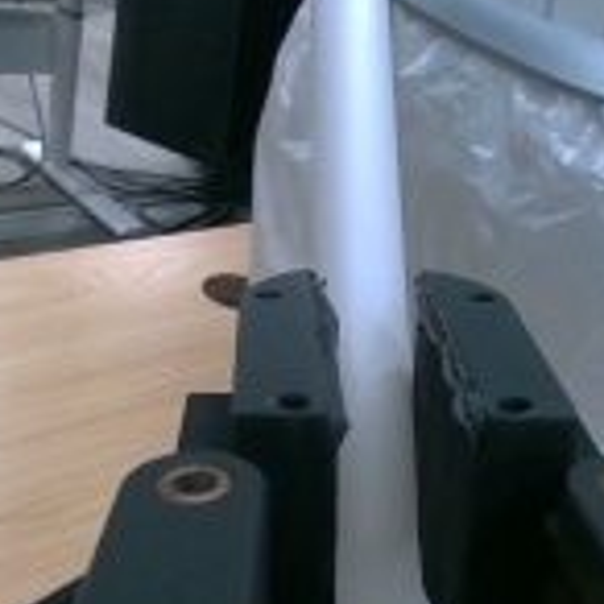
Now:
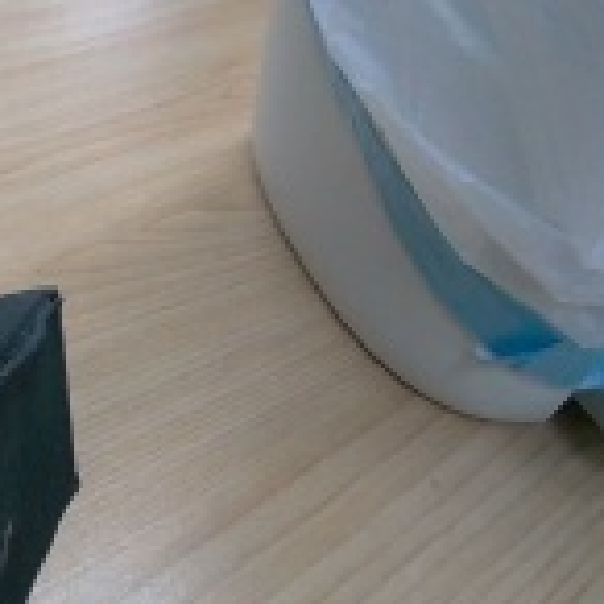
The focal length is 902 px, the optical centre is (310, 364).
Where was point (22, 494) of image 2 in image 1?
on the gripper
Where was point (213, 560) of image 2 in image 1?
out of view
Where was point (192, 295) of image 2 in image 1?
out of view
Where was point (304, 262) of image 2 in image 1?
hidden
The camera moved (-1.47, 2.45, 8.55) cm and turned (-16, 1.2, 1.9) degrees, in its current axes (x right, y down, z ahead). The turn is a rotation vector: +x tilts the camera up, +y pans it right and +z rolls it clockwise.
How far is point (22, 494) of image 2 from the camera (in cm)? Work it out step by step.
Same point in image 1: it moves with the camera, so can't triangulate
Depth by eye ~ 9.3 cm
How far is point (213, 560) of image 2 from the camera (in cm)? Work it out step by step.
Same point in image 1: out of view, so can't triangulate
Depth by eye ~ 22.7 cm
